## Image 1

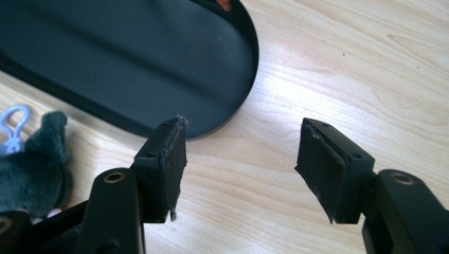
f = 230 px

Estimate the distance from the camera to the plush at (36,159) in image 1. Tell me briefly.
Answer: Depth: 18.0 cm.
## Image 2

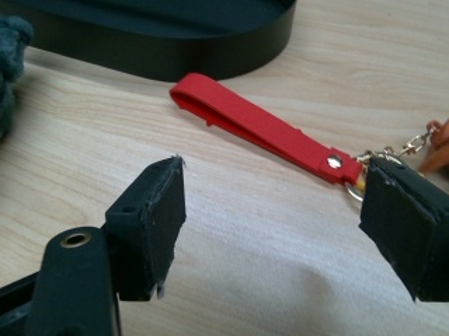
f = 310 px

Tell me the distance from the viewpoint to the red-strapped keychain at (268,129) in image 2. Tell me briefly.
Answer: Approximately 15.5 cm.
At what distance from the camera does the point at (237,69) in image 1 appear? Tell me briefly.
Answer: That's 22.3 cm.
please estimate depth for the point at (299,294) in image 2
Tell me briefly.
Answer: Approximately 11.5 cm.
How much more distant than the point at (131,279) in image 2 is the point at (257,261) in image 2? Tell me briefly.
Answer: Roughly 5.2 cm.
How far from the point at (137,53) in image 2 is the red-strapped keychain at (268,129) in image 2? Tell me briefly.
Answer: Around 8.9 cm.
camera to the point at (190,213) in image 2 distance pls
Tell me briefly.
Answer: It's roughly 13.6 cm from the lens.
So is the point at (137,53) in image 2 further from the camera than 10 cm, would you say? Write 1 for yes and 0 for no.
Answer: 1
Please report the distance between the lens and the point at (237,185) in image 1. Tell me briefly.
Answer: Roughly 21.2 cm from the viewpoint.
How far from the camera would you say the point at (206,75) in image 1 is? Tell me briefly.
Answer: Estimated at 22.2 cm.
